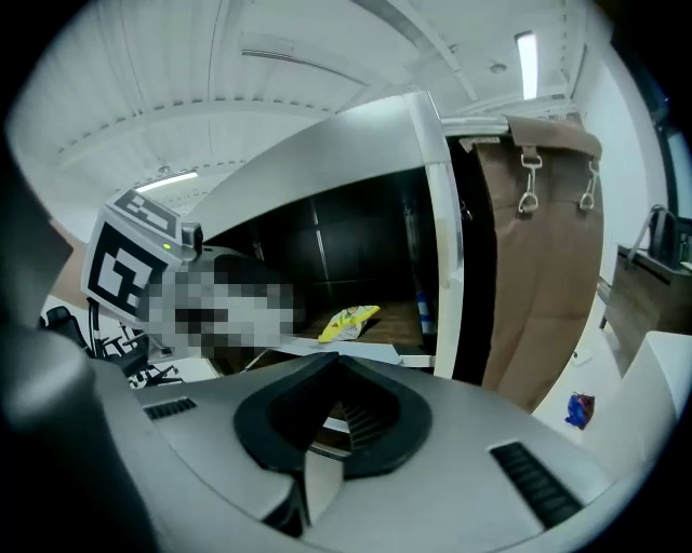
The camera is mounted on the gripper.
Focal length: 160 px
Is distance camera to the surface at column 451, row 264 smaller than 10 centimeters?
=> no
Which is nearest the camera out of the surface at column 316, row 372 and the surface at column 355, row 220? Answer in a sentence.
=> Weighing the surface at column 316, row 372 against the surface at column 355, row 220 for camera distance, the nearer is the surface at column 316, row 372.
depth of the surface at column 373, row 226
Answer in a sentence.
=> The surface at column 373, row 226 appears at a camera distance of 57.5 centimeters.
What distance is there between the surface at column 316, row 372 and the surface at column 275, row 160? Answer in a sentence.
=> The surface at column 316, row 372 and the surface at column 275, row 160 sit about 22.0 centimeters from each other.
